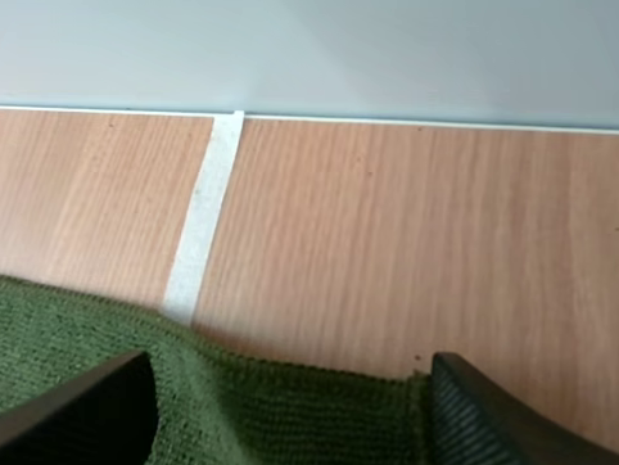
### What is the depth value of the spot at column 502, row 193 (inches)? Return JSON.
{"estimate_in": 5.1}

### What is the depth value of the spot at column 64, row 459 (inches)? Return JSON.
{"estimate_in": 3.3}

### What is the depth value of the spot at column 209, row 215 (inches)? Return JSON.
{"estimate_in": 6.3}

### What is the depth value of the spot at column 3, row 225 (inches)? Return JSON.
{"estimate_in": 7.7}

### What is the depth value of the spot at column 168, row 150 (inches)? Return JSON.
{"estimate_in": 6.9}

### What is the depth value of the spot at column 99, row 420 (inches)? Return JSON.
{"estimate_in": 3.8}

